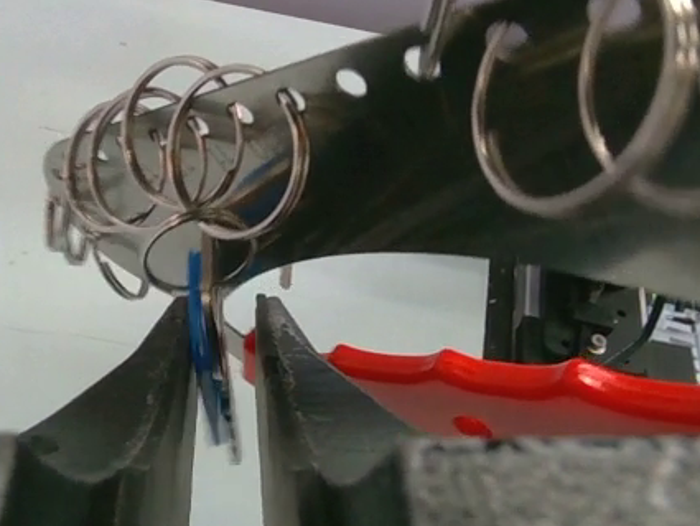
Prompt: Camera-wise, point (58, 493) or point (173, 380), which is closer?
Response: point (58, 493)

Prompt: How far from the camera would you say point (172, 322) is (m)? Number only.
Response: 0.120

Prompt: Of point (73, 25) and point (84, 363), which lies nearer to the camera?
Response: point (84, 363)

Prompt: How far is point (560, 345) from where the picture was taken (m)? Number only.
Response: 0.534

